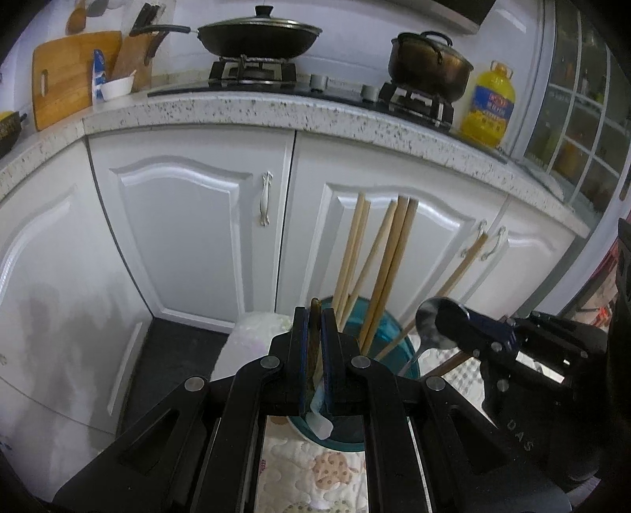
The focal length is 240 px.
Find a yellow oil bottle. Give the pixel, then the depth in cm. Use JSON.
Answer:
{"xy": [489, 105], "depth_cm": 55.2}

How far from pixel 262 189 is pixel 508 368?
0.402 m

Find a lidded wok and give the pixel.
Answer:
[258,38]

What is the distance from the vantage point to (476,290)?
1.912 feet

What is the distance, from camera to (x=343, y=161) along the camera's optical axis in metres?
0.363

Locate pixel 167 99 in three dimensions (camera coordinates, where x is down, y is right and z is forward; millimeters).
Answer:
(-247, -226, 268)

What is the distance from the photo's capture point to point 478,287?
1.876ft

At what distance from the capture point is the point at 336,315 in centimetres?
19.5

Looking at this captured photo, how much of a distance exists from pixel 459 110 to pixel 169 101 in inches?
37.76

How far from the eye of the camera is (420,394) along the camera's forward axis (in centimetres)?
6.6

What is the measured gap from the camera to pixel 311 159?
36.2 cm

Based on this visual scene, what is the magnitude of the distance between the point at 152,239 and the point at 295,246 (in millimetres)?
343

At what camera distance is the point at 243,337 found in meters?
0.307

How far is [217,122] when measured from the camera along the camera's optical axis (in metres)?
0.295

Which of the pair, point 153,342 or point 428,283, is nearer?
point 428,283

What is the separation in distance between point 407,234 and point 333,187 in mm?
245

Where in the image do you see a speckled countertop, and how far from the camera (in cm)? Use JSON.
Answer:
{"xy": [275, 110], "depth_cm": 28.7}

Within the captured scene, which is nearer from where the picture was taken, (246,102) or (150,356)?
(246,102)

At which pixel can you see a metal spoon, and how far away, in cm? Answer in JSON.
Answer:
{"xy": [429, 327], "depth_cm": 14.7}

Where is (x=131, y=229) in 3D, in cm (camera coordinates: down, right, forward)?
(-6.8, -43.3, 46.1)

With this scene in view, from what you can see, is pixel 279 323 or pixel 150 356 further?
pixel 150 356

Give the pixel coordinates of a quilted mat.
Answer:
[299,469]

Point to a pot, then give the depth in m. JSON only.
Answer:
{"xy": [427, 65], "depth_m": 0.383}
